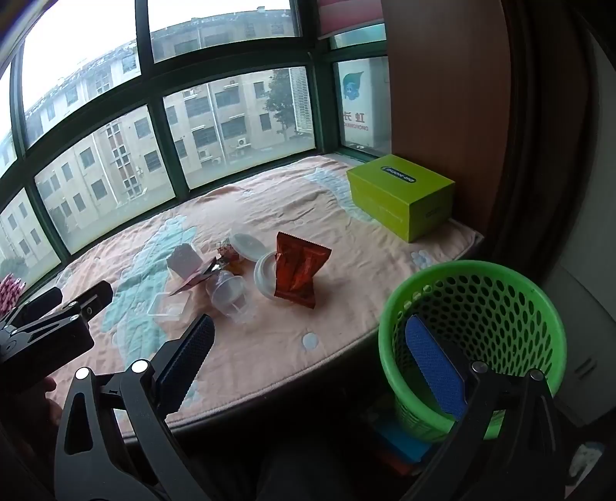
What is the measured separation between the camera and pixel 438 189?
38.4cm

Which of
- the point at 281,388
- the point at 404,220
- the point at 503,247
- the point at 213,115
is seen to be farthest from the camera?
the point at 213,115

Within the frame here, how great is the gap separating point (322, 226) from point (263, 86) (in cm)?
62.9

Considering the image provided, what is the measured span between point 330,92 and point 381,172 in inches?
22.84

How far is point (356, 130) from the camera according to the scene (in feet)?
2.824

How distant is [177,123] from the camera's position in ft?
2.105

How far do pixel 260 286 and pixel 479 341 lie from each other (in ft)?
1.364

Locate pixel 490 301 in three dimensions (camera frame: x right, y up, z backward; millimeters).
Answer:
(303, -87, -307)

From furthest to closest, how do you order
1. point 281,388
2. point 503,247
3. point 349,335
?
point 503,247 → point 349,335 → point 281,388

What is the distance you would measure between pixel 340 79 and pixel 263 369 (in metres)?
1.002

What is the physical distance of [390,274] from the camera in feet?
1.210

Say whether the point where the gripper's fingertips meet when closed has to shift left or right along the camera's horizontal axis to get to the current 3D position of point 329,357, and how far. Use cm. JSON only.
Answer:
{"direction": "right", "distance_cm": 2.3}

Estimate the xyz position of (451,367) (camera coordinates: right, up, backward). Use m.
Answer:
(0.050, -0.042, -0.066)

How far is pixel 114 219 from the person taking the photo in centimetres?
67.5

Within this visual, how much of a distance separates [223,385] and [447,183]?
50.4 cm

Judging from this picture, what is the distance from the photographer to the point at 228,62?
57.9 cm

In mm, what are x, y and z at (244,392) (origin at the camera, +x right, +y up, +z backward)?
(-81, -177, -247)

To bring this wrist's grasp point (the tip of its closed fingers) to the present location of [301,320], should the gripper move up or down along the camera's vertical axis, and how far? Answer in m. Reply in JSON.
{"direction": "down", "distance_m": 0.064}

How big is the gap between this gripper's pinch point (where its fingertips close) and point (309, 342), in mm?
189

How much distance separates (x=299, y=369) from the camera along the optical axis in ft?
0.878

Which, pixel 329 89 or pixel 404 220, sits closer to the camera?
pixel 404 220

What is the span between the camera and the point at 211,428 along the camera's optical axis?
221 millimetres

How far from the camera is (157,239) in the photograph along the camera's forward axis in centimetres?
58.1

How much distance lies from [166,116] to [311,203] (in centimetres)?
58.6

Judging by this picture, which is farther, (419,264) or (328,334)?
(419,264)

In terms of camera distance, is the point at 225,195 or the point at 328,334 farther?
the point at 225,195

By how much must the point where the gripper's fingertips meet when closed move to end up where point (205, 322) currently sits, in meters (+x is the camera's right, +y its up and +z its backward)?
(-0.051, 0.002, 0.028)
